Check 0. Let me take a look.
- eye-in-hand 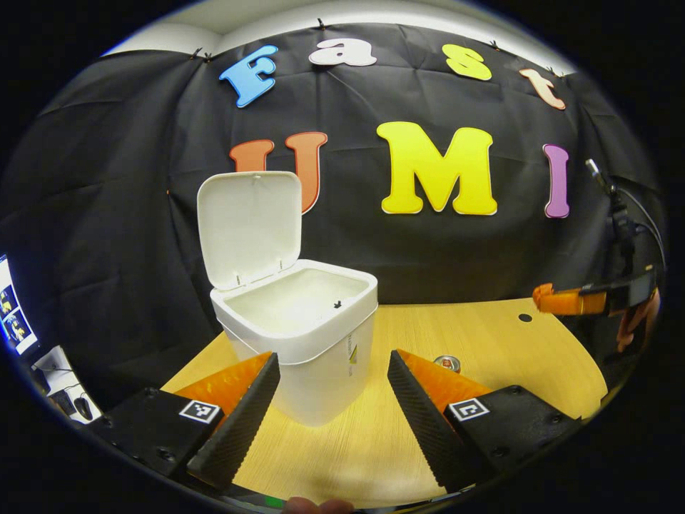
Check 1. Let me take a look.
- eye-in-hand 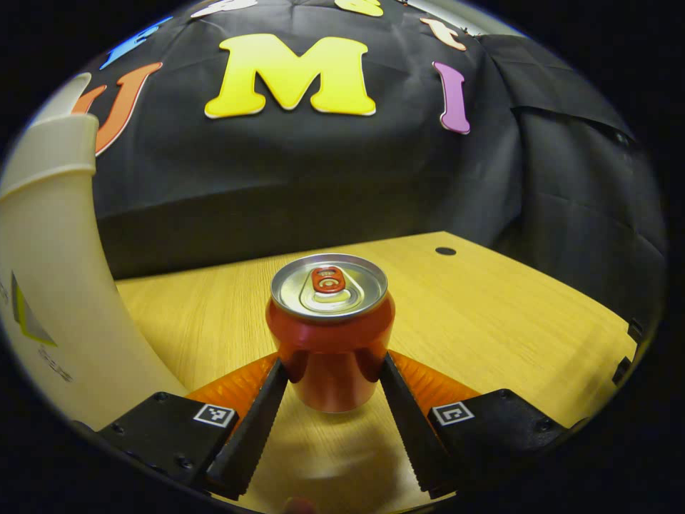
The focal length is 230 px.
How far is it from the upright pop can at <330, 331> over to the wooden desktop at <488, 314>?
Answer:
0.306 m
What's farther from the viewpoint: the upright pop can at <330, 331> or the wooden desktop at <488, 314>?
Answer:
the wooden desktop
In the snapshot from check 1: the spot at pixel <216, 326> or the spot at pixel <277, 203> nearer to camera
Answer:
the spot at pixel <216, 326>
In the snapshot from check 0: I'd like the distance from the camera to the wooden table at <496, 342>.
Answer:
0.474 m
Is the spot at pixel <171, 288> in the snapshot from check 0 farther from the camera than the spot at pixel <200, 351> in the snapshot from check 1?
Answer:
yes
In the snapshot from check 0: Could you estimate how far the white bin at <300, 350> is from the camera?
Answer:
0.210 m
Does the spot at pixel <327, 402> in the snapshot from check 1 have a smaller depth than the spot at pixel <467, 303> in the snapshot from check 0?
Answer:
yes
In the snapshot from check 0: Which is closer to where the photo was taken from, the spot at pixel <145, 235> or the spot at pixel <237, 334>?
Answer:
the spot at pixel <237, 334>
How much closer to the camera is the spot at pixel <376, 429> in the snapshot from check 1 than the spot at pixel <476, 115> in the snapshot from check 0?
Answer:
0.319 m
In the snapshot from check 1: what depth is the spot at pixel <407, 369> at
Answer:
0.111 m
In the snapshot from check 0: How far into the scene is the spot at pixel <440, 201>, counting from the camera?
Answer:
0.569 m
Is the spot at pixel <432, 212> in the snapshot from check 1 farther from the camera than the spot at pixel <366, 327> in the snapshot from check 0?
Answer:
yes
